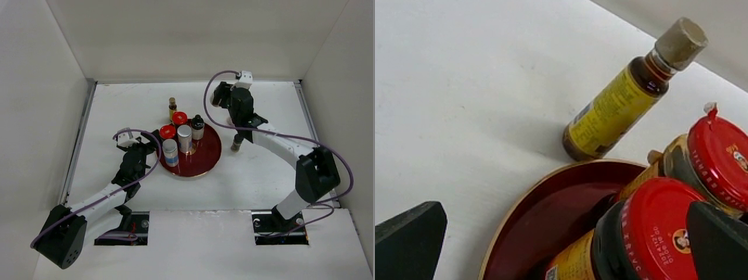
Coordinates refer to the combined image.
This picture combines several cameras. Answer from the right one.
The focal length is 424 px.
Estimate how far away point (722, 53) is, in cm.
64.7
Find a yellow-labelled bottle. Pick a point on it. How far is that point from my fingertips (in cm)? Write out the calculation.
Where the fingertips would meet: pixel (563, 211), depth ≈ 14.9 cm
Yellow-labelled bottle: pixel (618, 104), depth ≈ 33.1 cm
Forward = object depth - fingertip depth = 33.1 - 14.9 = 18.2 cm
Right of the fingertips ≈ 3.7 cm
Down from the fingertips ≈ -6.3 cm
Straight-line distance = sqrt(forward^2 + right^2 + down^2) = sqrt(18.2^2 + 3.7^2 + (-6.3)^2) = 19.6 cm
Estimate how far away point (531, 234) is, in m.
0.317
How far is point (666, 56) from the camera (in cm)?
29.6
